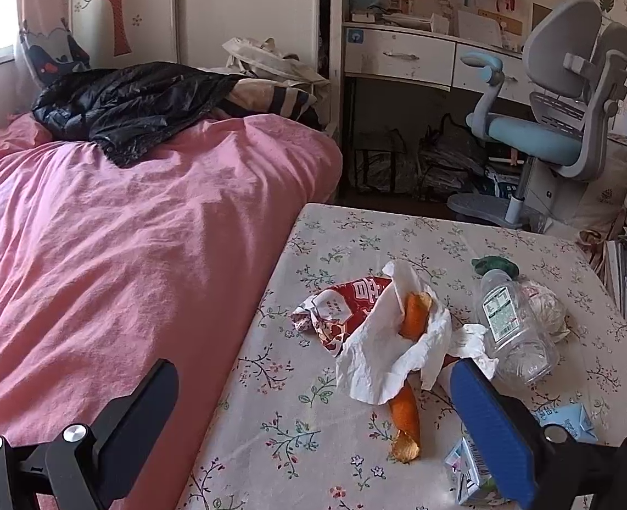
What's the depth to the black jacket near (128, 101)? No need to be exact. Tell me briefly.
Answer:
Close to 701 mm.
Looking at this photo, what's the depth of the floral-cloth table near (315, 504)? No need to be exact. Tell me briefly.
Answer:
I'd say 184 mm.
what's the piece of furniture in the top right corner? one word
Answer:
Chair
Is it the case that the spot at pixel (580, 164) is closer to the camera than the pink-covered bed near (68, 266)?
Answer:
no
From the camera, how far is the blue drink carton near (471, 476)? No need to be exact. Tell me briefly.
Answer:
It's about 177 mm away.
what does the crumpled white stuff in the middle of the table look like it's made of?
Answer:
It looks like tissue paper.
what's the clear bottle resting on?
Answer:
It's lying on the flower-patterned tabletop.
